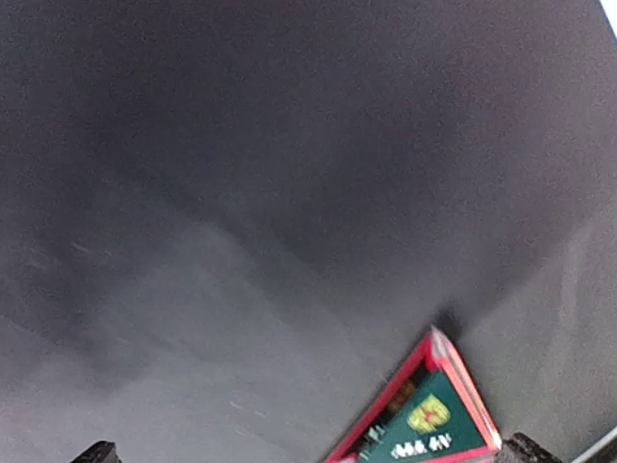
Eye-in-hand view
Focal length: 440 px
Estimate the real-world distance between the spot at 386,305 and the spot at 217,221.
Around 4.6cm.
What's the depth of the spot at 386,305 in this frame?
Around 10.7cm.
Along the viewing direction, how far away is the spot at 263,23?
Around 7.8cm.
